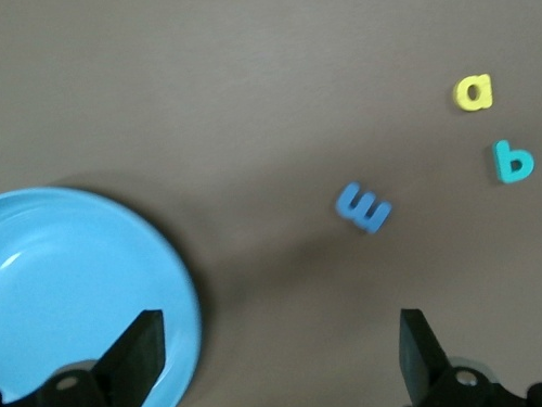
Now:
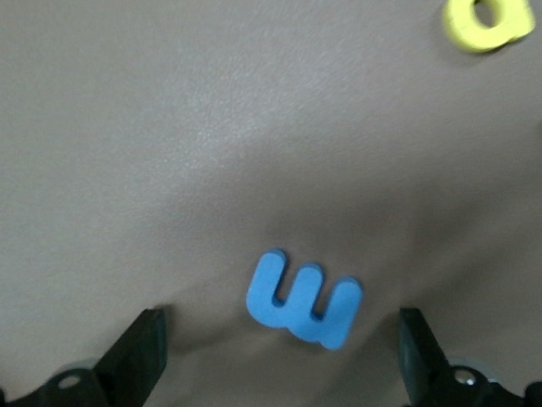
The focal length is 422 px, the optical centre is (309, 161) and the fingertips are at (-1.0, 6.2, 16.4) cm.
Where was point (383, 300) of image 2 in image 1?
[398, 214]
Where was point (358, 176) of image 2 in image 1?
[399, 156]
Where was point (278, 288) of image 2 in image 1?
[353, 200]
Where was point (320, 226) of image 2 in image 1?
[378, 174]
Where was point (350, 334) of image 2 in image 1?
[380, 228]
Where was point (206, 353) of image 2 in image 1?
[310, 226]
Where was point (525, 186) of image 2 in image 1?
[472, 175]
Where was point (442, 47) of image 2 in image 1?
[450, 104]
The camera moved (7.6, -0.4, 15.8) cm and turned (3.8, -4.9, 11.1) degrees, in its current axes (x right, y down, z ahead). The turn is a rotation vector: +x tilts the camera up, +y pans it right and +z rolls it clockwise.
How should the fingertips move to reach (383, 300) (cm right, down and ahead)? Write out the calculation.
Match in image 1: (398, 214)
Lens distortion: small
Without the rotation = (398, 214) rotated by (-3.8, 4.9, -11.1) degrees = (449, 222)
Parallax in y = 222 - 300 = -78 px
Pixels from centre = 222 - 161 = 61 px
Depth = (focal length × move down - pixels from centre × move ahead) / parallax = (422 × (-0.4) - 61 × 15.8) / (-78) = (-168.8 - 963.8) / (-78) = -1132.6 / (-78) = 14.5 cm
Right of the camera = (x - centre x) × depth / focal length = (383 - 309) × 14.5 / 422 = 2.5 cm
Down from the camera = (y - centre y) × depth / focal length = (300 - 161) × 14.5 / 422 = 4.8 cm
From the fingertips = (right, down, depth) - fingertips = (2.5, 4.8, 14.5) - (-1.0, 6.2, 16.4) = (3.5, -1.4, -1.9) cm
Between the fingers? maybe
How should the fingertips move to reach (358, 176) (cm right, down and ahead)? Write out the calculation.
Match in image 1: (399, 156)
Lens distortion: small
Without the rotation = (399, 156) rotated by (-3.8, 4.9, -11.1) degrees = (437, 163)
Parallax in x = 437 - 358 = 79 px
Pixels from centre = 437 - 309 = 128 px
Depth = (focal length × move right - pixels from centre × move ahead) / parallax = (422 × 7.6 - 128 × 15.8) / 79 = (3207.2 - 2022.4) / 79 = 1184.8 / 79 = 15.0 cm
Right of the camera = (x - centre x) × depth / focal length = (358 - 309) × 15.0 / 422 = 1.7 cm
Down from the camera = (y - centre y) × depth / focal length = (176 - 161) × 15.0 / 422 = 0.5 cm
From the fingertips = (right, down, depth) - fingertips = (1.7, 0.5, 15.0) - (-1.0, 6.2, 16.4) = (2.7, -5.7, -1.4) cm
Between the fingers? no
